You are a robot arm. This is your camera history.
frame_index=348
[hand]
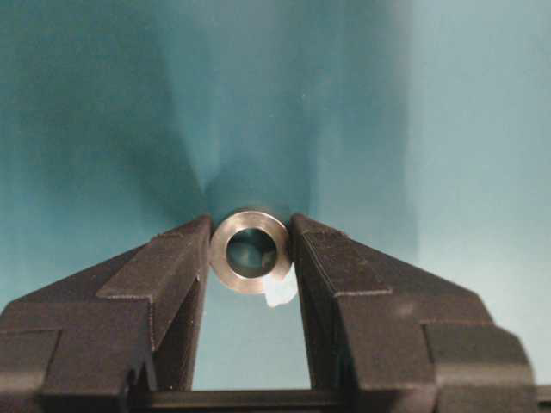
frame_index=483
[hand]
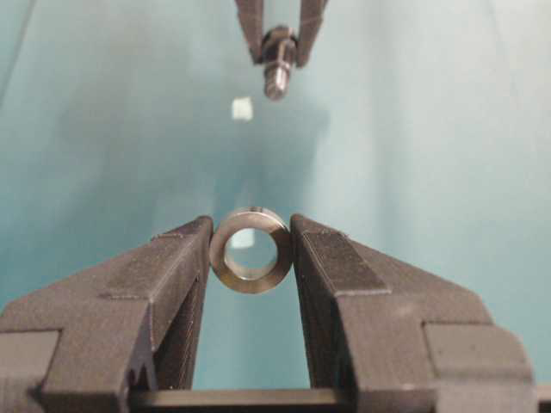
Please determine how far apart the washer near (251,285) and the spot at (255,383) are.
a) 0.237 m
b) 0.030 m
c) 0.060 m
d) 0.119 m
d
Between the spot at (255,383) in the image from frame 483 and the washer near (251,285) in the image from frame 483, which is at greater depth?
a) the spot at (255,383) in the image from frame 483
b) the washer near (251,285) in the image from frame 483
a
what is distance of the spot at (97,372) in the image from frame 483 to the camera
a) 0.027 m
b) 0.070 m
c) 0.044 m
b
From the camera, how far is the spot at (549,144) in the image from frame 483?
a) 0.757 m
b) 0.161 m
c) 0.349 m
c
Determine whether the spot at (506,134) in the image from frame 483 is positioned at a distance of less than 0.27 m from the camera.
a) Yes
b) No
b
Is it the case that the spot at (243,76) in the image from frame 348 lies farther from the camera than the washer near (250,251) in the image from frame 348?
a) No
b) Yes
a
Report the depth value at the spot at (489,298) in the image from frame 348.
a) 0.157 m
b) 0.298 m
a
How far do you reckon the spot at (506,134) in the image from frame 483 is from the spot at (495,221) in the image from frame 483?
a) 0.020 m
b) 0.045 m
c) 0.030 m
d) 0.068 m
d
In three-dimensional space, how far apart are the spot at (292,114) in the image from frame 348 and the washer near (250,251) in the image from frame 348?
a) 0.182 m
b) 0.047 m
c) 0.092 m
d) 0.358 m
b
